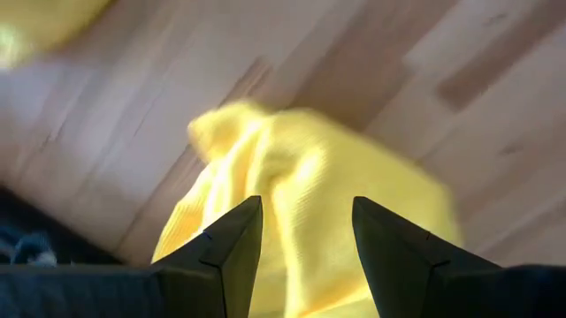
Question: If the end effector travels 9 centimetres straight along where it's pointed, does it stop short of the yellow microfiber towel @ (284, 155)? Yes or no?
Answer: No.

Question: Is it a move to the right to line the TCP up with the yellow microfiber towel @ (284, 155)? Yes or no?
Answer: No.

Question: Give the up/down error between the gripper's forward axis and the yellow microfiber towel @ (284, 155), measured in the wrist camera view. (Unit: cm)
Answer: Up: 1.0 centimetres.

